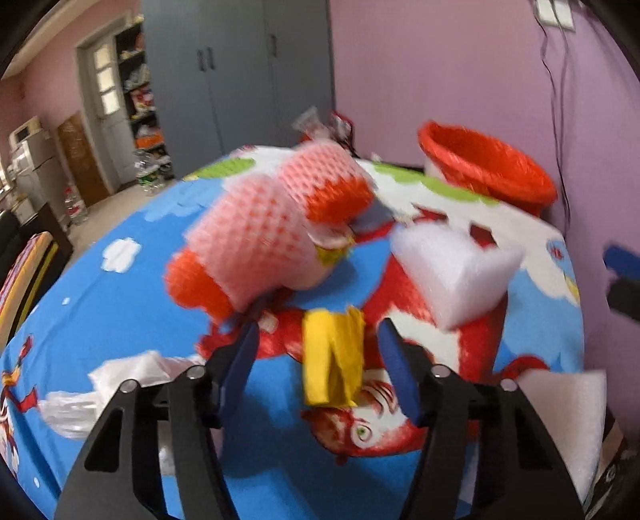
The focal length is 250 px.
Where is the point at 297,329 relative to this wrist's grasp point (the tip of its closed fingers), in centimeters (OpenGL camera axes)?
(-1.4, -0.9, -2.8)

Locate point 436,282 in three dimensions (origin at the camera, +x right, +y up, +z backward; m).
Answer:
(0.074, -0.012, -0.143)

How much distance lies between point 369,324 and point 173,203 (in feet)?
1.031

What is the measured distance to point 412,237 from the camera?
169mm

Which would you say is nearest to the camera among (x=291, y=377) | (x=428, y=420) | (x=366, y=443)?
(x=428, y=420)

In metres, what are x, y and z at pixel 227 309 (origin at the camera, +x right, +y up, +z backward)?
(-0.059, -0.029, -0.148)

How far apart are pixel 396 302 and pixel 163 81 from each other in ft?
5.861

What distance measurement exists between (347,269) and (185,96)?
1.675 metres

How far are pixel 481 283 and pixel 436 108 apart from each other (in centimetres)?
73.2

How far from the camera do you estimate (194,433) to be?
0.154ft

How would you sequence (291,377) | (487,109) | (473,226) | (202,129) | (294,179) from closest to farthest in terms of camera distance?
1. (291,377)
2. (294,179)
3. (473,226)
4. (487,109)
5. (202,129)

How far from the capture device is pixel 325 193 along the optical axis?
0.619 ft

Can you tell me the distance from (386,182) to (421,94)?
615 millimetres

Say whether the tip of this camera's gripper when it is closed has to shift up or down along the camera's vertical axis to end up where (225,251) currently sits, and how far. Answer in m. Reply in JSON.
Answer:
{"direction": "up", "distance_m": 0.041}

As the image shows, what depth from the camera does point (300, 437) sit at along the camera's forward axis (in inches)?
4.25

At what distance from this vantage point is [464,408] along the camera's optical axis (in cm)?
5.5

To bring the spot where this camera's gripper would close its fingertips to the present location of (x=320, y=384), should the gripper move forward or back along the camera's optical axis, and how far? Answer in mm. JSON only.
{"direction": "back", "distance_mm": 22}

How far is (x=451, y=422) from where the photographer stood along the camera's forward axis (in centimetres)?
5.0

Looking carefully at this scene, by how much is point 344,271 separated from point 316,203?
58 mm

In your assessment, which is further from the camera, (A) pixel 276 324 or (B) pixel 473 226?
(B) pixel 473 226

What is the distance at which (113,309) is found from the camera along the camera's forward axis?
17.5 cm

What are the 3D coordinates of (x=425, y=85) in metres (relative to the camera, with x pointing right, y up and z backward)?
(0.341, 0.568, -0.584)

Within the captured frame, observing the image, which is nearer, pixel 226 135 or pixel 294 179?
pixel 294 179

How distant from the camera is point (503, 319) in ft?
0.471

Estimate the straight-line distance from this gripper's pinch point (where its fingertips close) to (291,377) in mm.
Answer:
37

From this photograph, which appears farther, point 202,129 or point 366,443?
point 202,129

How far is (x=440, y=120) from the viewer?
592 mm
